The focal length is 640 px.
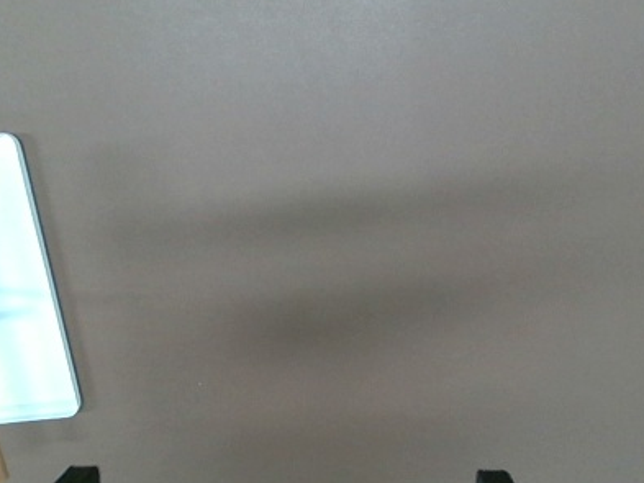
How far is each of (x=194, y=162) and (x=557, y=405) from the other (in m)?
0.355

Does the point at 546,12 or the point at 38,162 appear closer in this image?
the point at 546,12

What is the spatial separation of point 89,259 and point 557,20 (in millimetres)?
397

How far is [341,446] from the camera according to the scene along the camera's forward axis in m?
0.539

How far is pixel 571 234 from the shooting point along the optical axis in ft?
1.603

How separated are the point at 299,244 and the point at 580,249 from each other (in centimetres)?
22.0

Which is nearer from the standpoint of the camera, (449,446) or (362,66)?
(362,66)

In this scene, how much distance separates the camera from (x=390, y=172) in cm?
48.1

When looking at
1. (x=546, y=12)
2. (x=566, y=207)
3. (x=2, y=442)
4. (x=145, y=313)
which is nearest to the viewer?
(x=546, y=12)

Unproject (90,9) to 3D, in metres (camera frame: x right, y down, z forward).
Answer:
(-0.167, -0.168, 0.459)

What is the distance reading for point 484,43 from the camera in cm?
45.6

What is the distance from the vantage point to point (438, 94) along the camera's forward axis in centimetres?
46.6

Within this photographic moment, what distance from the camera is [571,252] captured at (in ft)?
1.615

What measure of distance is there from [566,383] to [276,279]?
10.00 inches

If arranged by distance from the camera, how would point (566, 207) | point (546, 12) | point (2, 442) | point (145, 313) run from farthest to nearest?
point (2, 442) → point (145, 313) → point (566, 207) → point (546, 12)

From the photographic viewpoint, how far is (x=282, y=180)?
485mm

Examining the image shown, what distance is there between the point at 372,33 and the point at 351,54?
0.021 metres

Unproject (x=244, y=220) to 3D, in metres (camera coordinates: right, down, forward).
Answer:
(-0.059, -0.016, 0.494)

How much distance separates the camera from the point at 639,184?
0.477 metres

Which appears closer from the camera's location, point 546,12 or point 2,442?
point 546,12

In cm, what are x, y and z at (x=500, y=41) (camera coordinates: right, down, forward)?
(12.9, -14.4, 45.5)

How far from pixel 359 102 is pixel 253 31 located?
0.302 feet

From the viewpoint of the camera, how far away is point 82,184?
49.0cm
